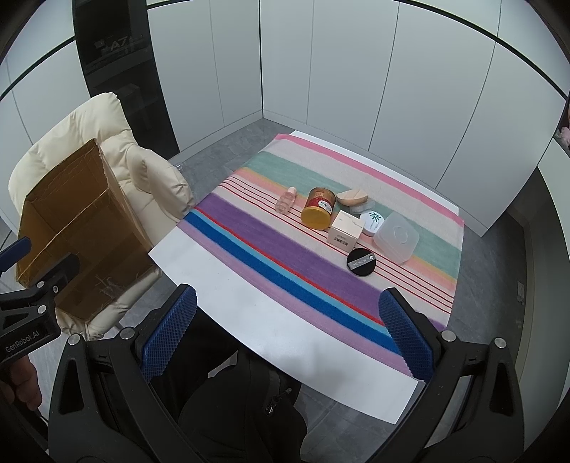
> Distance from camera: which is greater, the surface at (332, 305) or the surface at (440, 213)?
the surface at (440, 213)
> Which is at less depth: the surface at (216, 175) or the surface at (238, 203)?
the surface at (238, 203)
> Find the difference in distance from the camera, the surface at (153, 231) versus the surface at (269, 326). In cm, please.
15.8 cm
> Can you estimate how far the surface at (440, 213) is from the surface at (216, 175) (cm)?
112.0 cm
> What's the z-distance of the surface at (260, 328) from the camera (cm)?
31.0 cm
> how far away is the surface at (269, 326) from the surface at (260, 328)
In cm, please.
1.5 cm
